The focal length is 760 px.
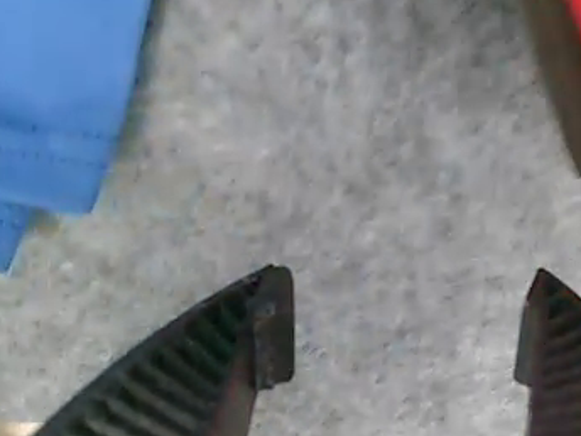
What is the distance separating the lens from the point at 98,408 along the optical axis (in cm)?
9.6

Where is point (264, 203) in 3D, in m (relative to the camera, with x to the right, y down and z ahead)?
(-0.006, -0.003, 0.177)

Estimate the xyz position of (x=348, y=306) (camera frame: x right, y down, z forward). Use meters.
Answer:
(0.014, 0.021, 0.188)

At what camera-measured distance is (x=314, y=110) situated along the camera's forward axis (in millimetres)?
167

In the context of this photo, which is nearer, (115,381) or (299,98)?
(115,381)

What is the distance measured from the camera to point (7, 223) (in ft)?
0.569

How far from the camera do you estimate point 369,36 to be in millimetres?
160

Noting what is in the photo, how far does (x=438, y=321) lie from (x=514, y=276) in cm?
2.2

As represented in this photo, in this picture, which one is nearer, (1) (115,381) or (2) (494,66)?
(1) (115,381)

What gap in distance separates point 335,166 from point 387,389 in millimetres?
62

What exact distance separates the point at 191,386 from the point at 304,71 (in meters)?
0.082

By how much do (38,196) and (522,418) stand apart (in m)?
0.131

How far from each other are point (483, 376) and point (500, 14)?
9.1 cm

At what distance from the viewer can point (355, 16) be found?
158 millimetres

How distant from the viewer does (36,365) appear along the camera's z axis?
196 mm

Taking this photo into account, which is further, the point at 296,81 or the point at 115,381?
the point at 296,81

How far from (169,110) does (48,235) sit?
4.2 centimetres

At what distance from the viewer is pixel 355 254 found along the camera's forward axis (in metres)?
0.182

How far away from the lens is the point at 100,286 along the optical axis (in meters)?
0.186

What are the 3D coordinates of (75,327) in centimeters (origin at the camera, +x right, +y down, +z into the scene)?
(-5.2, 2.6, 19.1)

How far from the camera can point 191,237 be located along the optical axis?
0.592 feet
